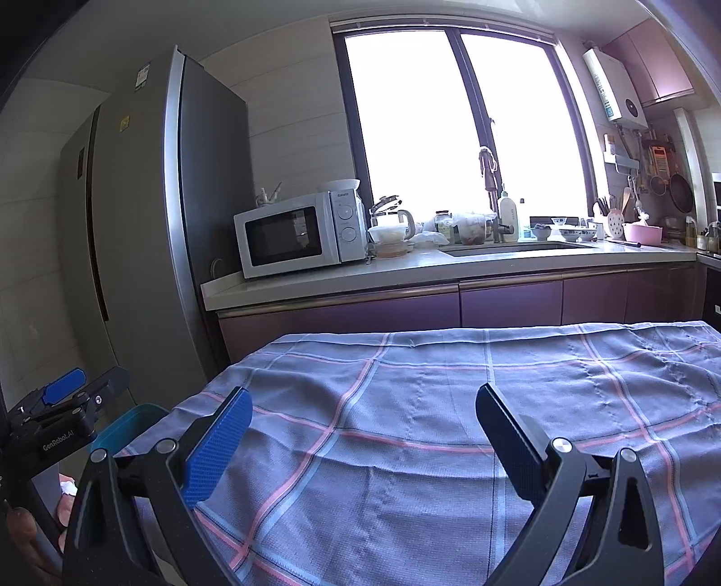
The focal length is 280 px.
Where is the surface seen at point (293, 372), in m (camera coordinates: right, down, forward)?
(-0.100, 0.086, 0.382)

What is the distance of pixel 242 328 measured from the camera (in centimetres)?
79.2

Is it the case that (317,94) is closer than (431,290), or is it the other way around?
(431,290)

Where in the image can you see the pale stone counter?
(406, 271)

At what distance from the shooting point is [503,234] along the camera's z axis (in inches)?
42.96

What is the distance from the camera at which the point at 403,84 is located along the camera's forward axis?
1.094 m

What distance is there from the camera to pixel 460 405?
0.279m

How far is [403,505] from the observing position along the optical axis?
17.1 centimetres

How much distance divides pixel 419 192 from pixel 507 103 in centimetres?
82.2

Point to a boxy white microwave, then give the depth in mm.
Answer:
(298, 232), 898 mm

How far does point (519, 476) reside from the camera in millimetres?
67

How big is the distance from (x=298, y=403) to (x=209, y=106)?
3.785 ft

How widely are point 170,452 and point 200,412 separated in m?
0.311

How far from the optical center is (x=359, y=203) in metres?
0.912

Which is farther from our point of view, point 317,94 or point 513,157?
point 513,157

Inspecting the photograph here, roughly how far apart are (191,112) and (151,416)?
96.9 cm

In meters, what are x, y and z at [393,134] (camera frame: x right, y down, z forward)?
(0.157, -0.901, 1.189)

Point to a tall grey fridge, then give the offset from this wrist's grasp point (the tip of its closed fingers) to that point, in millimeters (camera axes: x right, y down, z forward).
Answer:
(135, 226), offset (-721, -311, 497)

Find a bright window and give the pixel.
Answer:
[460, 122]

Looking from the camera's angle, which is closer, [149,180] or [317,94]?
[149,180]

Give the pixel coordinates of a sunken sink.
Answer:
[514, 248]

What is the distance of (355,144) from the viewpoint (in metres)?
1.171
